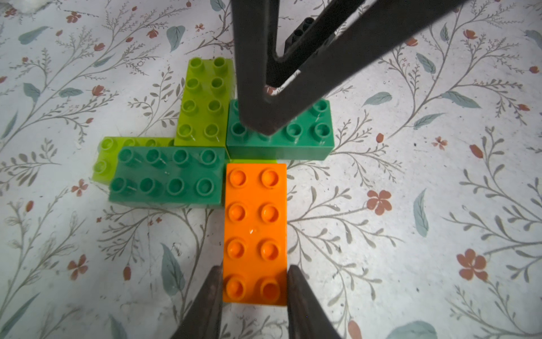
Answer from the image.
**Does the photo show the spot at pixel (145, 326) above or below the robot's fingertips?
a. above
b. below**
b

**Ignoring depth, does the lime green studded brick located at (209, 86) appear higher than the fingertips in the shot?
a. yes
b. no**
a

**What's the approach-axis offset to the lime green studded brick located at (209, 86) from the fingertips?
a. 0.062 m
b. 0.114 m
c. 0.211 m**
a

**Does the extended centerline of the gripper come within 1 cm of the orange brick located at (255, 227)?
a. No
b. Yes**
a

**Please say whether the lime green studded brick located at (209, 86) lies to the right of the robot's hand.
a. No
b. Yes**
a

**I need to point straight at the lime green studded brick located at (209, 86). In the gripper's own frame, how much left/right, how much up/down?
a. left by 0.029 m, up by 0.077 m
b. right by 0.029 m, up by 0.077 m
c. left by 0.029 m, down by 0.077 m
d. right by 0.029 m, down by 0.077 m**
a

